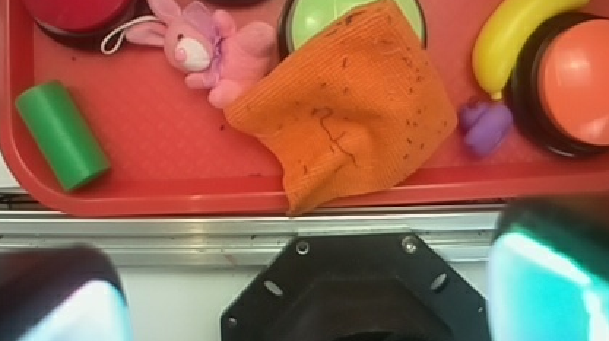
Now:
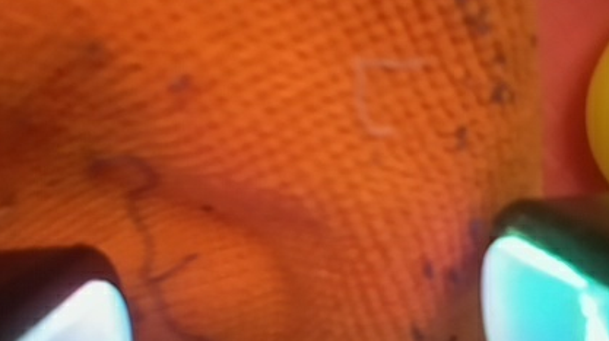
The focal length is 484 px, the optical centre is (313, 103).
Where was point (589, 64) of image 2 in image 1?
[474, 40]
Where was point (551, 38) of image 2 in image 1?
[457, 32]
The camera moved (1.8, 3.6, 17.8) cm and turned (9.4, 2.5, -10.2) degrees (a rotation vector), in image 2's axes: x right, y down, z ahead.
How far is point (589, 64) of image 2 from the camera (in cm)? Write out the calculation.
Match in image 1: (474, 40)
Lens distortion: too large to triangulate
Depth by eye ≈ 11.4 cm
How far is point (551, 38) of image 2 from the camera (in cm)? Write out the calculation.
Match in image 1: (457, 32)
Lens distortion: small
Without the rotation = (457, 32) rotated by (-9.4, -2.5, 10.2) degrees = (437, 136)
Disparity in x = 437 − 551 = -114 px
Pixels from centre = 437 − 313 = 124 px
Depth = (focal length × move right − pixels from centre × move ahead) / disparity = (484 × 1.8 − 124 × 17.8) / (-114) = (871.2 − 2207.2) / (-114) = -1336 / (-114) = 11.7 cm
